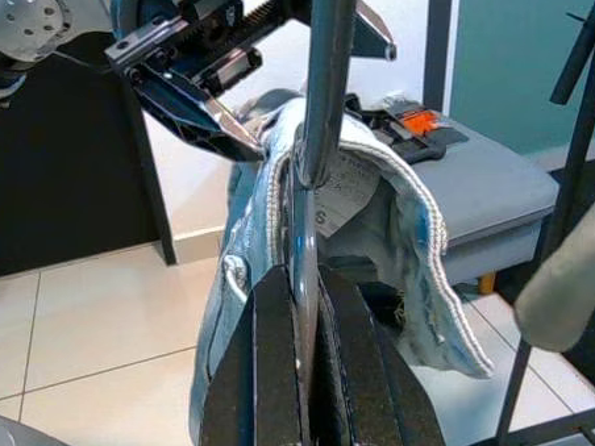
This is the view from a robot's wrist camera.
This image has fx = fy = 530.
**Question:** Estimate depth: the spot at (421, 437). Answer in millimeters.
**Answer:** ~71 mm

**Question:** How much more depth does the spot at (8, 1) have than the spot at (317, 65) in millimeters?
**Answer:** ~221 mm

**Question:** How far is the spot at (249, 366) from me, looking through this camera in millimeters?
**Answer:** ~76 mm

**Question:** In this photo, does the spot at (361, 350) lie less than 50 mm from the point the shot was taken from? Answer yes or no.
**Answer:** no

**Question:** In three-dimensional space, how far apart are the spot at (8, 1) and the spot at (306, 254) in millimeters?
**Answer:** ~295 mm

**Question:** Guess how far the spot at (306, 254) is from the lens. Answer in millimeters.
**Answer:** ~92 mm

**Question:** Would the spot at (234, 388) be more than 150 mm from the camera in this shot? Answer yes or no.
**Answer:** no

